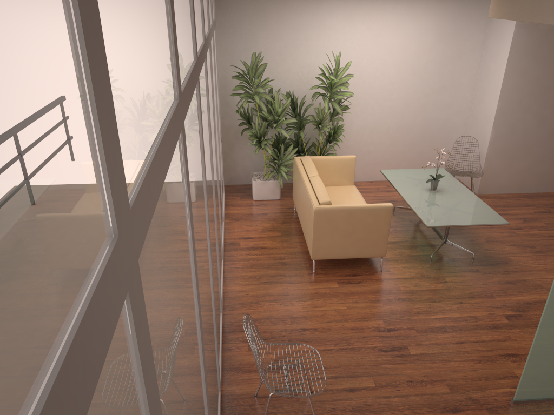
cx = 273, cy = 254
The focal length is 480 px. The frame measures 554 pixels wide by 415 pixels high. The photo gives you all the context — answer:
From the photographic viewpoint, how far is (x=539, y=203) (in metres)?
7.19

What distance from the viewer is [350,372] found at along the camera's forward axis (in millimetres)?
4013

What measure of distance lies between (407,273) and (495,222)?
111 centimetres

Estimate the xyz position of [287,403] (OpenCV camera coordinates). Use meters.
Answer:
(0.11, 1.17, 3.70)

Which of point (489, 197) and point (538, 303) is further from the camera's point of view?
point (489, 197)

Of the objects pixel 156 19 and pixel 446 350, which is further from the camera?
pixel 446 350

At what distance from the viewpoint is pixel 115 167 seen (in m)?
0.72

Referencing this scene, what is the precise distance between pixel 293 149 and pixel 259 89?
3.29ft

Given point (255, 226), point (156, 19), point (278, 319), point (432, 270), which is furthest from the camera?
point (255, 226)

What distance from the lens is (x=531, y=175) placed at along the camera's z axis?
7.42 meters

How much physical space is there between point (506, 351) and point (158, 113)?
13.3ft

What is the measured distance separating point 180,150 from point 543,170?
7.36 meters

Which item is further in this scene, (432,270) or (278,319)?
(432,270)

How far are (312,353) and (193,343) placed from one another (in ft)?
8.24

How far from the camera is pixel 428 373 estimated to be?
13.1ft

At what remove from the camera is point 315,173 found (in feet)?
19.2

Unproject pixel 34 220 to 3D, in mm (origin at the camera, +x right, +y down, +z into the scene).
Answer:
(-220, -31, 440)

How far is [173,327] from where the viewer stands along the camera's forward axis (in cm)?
131

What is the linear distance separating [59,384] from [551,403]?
13.6 ft

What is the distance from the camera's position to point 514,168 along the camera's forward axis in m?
7.33

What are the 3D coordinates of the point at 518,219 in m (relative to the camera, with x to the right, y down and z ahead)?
(3.43, -0.49, 6.69)

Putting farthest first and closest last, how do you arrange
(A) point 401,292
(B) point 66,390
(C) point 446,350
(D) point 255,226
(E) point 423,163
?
1. (E) point 423,163
2. (D) point 255,226
3. (A) point 401,292
4. (C) point 446,350
5. (B) point 66,390

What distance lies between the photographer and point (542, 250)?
5892 mm
